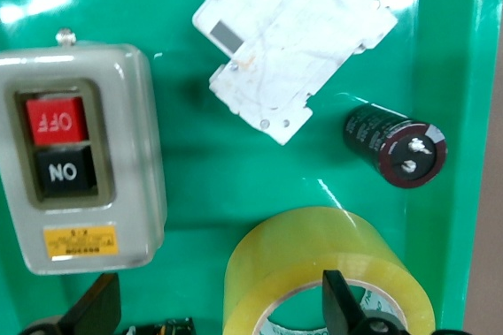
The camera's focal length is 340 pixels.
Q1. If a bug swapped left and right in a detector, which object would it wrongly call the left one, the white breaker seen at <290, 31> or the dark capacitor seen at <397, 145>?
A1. the dark capacitor

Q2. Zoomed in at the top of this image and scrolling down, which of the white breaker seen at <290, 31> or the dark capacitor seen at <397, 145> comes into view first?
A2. the white breaker

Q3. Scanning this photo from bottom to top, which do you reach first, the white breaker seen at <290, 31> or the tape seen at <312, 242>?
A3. the tape

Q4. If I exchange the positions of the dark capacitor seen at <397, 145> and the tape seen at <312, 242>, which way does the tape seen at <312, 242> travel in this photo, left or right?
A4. right

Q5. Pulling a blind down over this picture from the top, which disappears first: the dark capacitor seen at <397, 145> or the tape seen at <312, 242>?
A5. the dark capacitor

